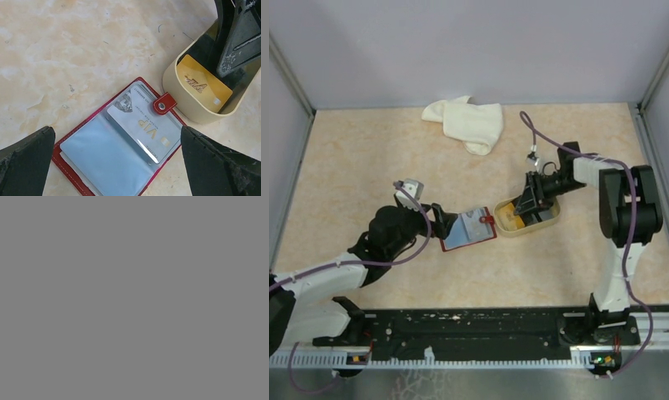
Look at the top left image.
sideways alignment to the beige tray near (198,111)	right: 10.3 cm
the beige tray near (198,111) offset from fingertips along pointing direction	9.0 cm
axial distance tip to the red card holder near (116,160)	2.8 cm
